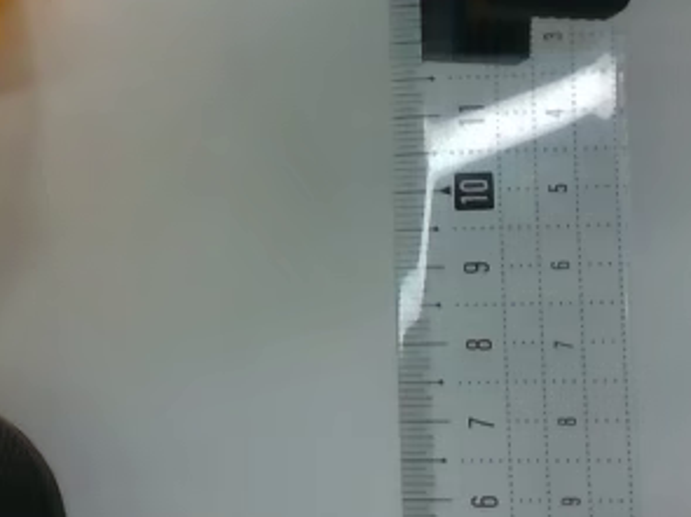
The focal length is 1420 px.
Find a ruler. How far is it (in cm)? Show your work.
Position in the image: (511, 185)
Opposite edges: (398, 300), (623, 292)
Apparent size = sqrt((623 - 398)^2 + (300 - 292)^2) = 225 px
Physical size ≈ 3.6 cm
Depth = focal length * physical size / apparent size = 1420 * 3.6 / 225 = 22.7 cm
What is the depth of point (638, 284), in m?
0.322
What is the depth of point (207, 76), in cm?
36.6
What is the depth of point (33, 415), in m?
0.360
